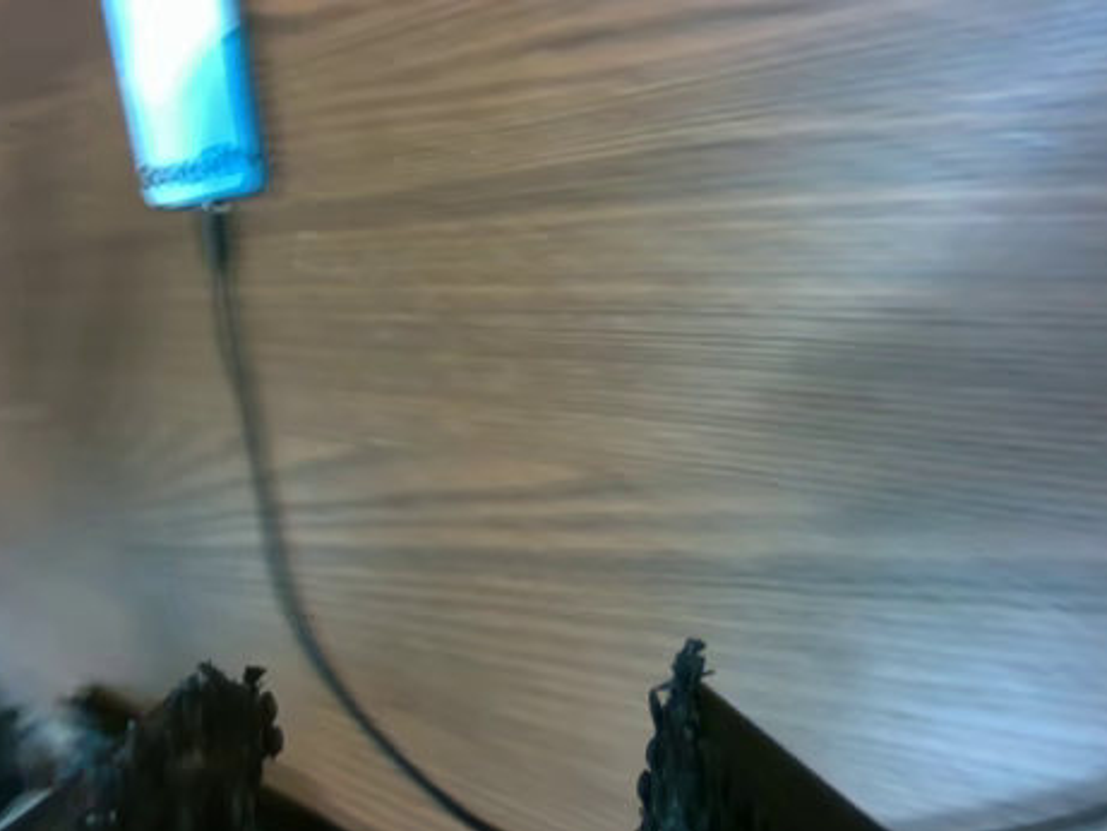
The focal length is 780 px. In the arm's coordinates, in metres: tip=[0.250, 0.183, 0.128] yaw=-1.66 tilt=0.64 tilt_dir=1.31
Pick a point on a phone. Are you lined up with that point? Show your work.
Phone: pixel (152, 46)
Going straight down, the gripper lands at: (783, 426)
Error right in the picture ≈ -0.241 m
Error up in the picture ≈ 0.107 m
Picture right, in the arm's axes = (cos(yaw), sin(yaw)) = (cos(-1.66), sin(-1.66)) = (-0.089, -0.996)
Picture up, in the arm's axes = (-sin(yaw), cos(yaw)) = (0.996, -0.089)
Move = error right × picture right + error up × picture up = -0.241 × (-0.089, -0.996) + 0.107 × (0.996, -0.089) = (0.128, 0.231) m
Target = tip + move = (0.250, 0.183) + (0.128, 0.231) = (0.378, 0.414) m
Distance to move = √(0.128² + 0.231²) = 0.264 m
Lined up (within 0.02 m)? 0.264 ≥ 0.02, so no
